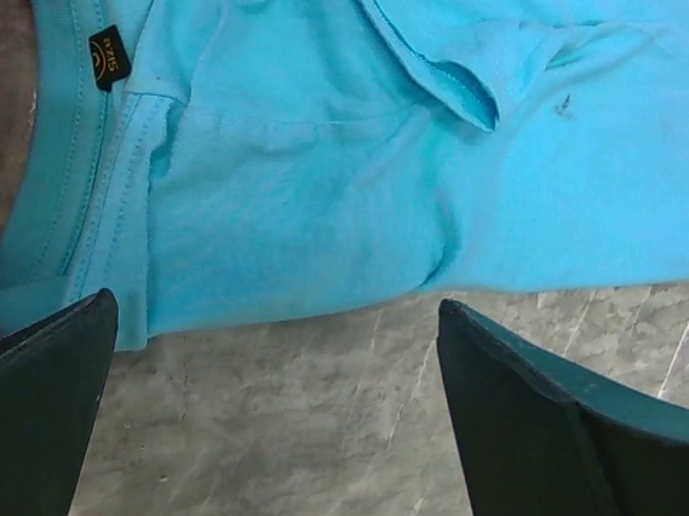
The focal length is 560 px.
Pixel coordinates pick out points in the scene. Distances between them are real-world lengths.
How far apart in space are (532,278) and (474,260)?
0.136 ft

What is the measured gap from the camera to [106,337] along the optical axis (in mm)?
137

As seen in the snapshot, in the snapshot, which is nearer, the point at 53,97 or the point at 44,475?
the point at 44,475

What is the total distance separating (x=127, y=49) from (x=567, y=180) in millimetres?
207

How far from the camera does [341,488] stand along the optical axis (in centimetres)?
24.3

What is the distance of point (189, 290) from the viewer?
7.51 inches

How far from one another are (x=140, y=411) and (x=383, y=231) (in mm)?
115

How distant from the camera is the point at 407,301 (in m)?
0.247

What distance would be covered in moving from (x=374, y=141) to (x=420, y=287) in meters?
0.062

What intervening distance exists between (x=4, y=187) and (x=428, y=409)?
0.195m

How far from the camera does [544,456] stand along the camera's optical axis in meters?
0.088

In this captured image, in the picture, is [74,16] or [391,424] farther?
[391,424]

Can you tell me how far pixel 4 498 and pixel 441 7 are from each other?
226 mm

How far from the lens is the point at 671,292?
1.054 feet

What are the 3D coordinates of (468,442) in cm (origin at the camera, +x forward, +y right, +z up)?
(12.6, 2.7, -4.1)

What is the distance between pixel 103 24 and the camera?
0.560ft

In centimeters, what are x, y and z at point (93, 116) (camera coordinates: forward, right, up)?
(17.5, -8.2, 4.7)

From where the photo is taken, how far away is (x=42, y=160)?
17.6 cm

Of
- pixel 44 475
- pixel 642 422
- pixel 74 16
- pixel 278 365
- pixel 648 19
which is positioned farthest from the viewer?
pixel 648 19

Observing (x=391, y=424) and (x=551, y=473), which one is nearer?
(x=551, y=473)

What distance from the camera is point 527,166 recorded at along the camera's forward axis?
0.264 m

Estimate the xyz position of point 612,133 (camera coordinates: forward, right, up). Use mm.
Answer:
(287, 133, 62)

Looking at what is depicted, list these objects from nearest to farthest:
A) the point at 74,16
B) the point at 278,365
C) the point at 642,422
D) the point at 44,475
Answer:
the point at 642,422
the point at 44,475
the point at 74,16
the point at 278,365
